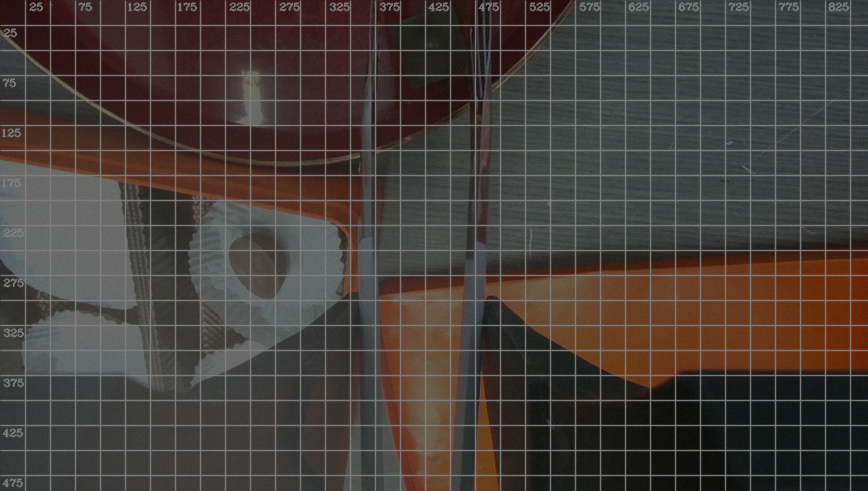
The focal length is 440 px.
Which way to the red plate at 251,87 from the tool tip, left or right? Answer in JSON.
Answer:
{"result": "left"}
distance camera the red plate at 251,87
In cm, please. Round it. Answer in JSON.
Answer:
{"result_cm": 21}
